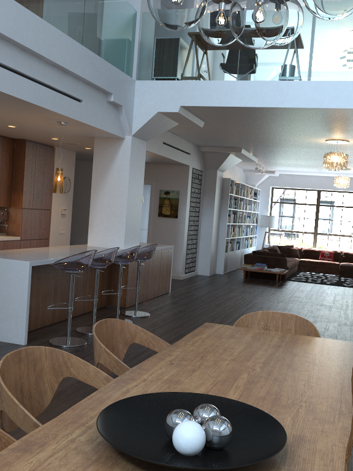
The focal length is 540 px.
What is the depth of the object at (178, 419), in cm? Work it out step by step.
Edge pixels: (166, 434), (190, 412)
True size ~ 10.0 cm
Apparent size = sqrt((190 - 166)**2 + (434 - 412)**2) = 33 px
Depth = focal length * true size / apparent size = 540 * 10.0 / 33 = 163.6 cm
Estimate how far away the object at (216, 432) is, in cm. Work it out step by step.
Edge pixels: (218, 415), (218, 449)
True size ~ 10.6 cm
Apparent size = 449 - 415 = 34 px
Depth = focal length * true size / apparent size = 540 * 10.6 / 34 = 168.4 cm
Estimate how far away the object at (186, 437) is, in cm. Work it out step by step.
Edge pixels: (188, 419), (188, 456)
True size ~ 10.9 cm
Apparent size = 456 - 419 = 37 px
Depth = focal length * true size / apparent size = 540 * 10.9 / 37 = 159.1 cm
